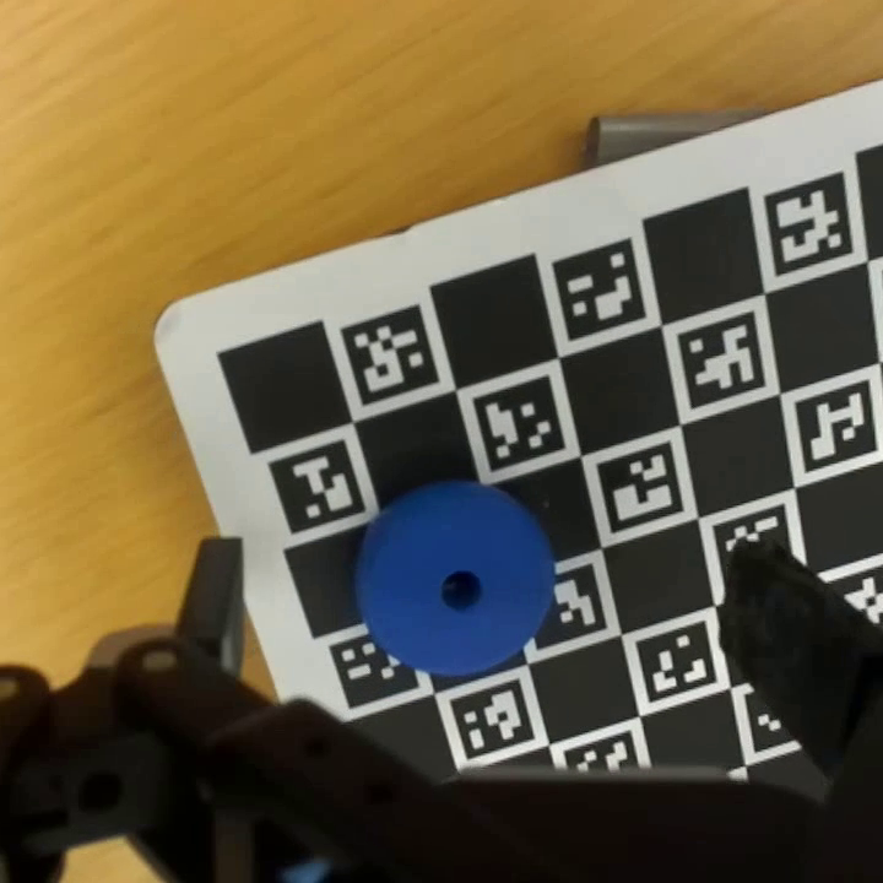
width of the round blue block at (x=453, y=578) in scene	3.7cm
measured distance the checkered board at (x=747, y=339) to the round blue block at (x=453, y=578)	7.1cm
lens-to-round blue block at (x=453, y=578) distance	17.5cm
